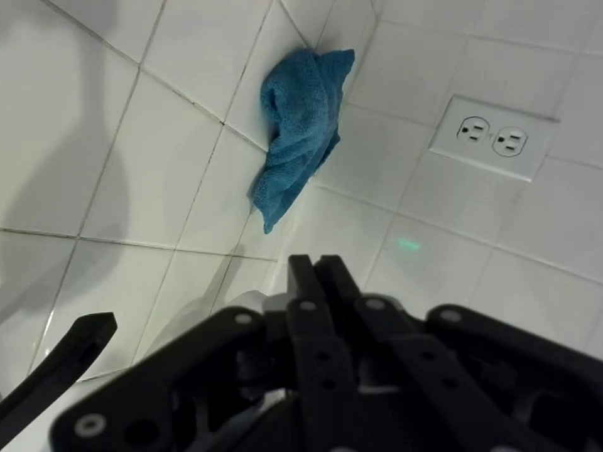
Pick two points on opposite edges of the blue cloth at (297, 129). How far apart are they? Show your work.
Actual span: about 16.3 cm
Opposite edges: (282, 216), (311, 51)
Span in pixels = sqrt((311 - 282)^2 + (216 - 51)^2) = 168 px
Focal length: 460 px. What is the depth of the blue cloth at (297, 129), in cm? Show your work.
Distance = focal length * actual span / span in pixels = 460 * 16.3 / 168 = 44.6 cm
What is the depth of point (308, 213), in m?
0.591
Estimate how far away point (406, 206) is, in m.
0.541
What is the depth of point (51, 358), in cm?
24.6
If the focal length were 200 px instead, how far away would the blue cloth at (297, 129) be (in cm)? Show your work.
Distance = focal length * actual span / span in pixels = 200 * 16.3 / 168 = 19.4 cm
